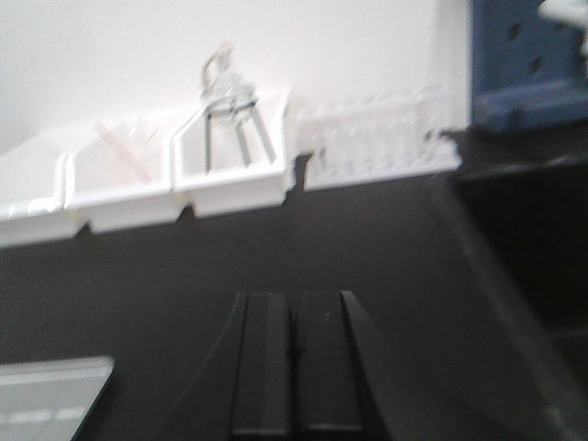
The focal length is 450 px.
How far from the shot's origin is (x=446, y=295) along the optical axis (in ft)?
1.31

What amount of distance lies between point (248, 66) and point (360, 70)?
188mm

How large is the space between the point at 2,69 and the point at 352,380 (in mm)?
914

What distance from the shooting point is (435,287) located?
0.41 meters

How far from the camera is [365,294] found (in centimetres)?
42.2

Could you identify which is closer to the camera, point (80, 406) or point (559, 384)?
point (559, 384)

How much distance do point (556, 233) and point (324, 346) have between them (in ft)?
2.09

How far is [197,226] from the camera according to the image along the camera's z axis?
622 millimetres

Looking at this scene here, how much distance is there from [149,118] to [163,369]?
0.54 metres

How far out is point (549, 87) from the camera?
2.337 ft

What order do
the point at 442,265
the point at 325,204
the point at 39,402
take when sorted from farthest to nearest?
1. the point at 325,204
2. the point at 442,265
3. the point at 39,402

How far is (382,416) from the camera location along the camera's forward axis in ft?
0.22

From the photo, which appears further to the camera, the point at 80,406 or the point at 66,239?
the point at 66,239

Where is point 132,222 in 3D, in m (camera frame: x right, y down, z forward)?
(-0.236, 0.025, 0.663)

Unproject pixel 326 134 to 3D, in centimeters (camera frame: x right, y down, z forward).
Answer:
(4.7, -10.4, 66.4)

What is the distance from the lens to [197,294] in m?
0.47

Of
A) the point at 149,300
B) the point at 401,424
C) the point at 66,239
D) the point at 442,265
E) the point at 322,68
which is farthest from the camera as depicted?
the point at 322,68

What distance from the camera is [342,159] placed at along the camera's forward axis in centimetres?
67.8

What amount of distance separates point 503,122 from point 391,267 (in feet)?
1.16

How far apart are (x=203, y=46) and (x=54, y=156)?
34.0cm

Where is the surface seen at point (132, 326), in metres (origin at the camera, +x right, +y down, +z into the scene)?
(-0.157, 0.118, 0.444)

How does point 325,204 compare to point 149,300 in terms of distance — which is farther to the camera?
point 325,204

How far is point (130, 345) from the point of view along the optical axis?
16.42 inches
